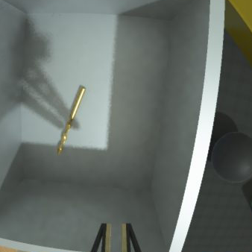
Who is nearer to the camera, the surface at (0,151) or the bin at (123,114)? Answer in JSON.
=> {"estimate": "surface at (0,151)"}
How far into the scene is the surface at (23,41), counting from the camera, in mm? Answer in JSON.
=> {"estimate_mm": 152}
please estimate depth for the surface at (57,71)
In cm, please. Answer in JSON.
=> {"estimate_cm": 15.9}
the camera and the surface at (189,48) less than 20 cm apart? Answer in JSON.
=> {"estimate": true}
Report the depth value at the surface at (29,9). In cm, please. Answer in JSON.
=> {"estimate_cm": 13.5}
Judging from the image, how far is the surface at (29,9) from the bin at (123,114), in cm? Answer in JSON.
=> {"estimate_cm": 10.4}
